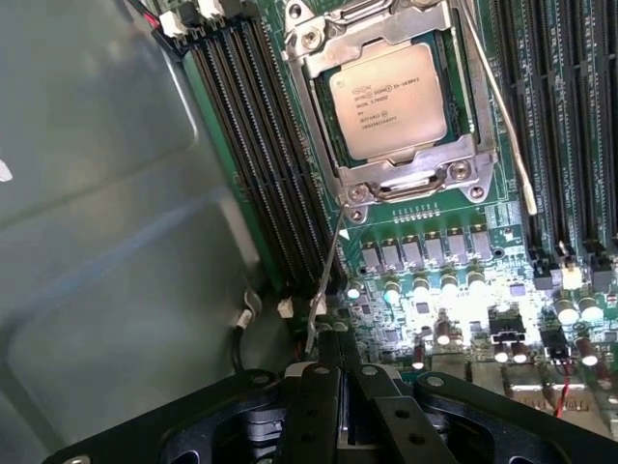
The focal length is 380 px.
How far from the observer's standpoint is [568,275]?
0.15 meters

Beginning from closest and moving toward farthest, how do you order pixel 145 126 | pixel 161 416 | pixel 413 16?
pixel 161 416, pixel 413 16, pixel 145 126

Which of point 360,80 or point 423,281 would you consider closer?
point 360,80

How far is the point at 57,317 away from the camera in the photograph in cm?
11.6

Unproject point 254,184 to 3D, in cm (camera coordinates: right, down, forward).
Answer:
(-2.8, -2.7, 19.9)

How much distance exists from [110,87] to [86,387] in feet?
0.36

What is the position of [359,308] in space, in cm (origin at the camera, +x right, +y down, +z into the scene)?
(2.9, 4.1, 21.7)

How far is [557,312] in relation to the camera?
0.18 meters

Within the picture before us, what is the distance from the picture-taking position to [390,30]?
146 millimetres

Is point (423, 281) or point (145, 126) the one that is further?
point (423, 281)

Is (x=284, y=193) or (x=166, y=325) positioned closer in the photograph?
(x=166, y=325)

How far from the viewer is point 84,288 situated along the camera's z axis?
126mm

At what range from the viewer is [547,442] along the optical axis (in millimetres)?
76

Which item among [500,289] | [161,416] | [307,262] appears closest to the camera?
[161,416]

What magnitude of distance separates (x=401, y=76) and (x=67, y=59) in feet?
0.41

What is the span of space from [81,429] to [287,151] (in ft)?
0.45

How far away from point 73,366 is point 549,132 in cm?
19.0

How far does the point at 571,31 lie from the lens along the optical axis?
0.437ft

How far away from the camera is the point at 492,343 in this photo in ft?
0.65

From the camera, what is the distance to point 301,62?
0.17 m

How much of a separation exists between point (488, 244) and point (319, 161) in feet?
0.29

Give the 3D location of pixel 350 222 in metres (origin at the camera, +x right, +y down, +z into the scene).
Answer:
(0.021, -0.007, 0.196)

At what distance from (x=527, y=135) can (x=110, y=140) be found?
164 millimetres
